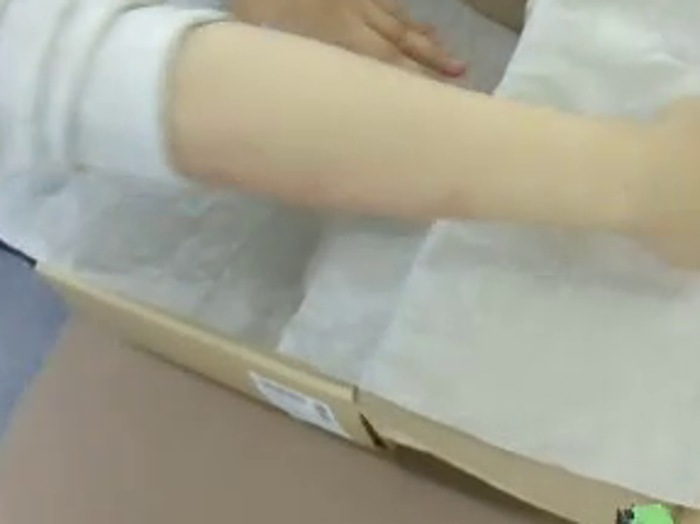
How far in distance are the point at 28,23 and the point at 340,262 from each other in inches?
11.29

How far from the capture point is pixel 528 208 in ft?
1.279

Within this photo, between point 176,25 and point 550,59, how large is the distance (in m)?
0.235

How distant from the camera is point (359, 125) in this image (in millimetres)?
372

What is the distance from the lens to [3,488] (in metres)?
0.577

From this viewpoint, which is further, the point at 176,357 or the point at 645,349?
the point at 176,357

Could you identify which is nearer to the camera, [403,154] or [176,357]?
[403,154]

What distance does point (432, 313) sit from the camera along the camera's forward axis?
442 millimetres

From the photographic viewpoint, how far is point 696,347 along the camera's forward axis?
0.503 m

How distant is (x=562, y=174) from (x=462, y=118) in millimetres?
51

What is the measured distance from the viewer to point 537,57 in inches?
19.61

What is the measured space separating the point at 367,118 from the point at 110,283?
21.7 cm

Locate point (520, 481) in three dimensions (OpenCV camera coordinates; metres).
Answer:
(0.090, 0.116, 0.451)

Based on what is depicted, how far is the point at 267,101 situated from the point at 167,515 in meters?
0.305

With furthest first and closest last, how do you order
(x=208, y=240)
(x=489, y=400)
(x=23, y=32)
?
(x=208, y=240)
(x=489, y=400)
(x=23, y=32)

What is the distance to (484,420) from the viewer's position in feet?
1.442

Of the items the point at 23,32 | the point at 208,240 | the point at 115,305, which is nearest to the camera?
the point at 23,32

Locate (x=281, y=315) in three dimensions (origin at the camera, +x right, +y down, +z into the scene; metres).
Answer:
(-0.045, 0.036, 0.585)

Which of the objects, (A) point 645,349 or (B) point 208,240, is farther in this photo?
(B) point 208,240

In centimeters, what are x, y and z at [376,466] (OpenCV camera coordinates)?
(1.6, 12.6, 53.6)

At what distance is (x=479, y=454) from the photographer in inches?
17.40

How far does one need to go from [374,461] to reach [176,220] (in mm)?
193

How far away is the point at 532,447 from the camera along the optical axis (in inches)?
17.57
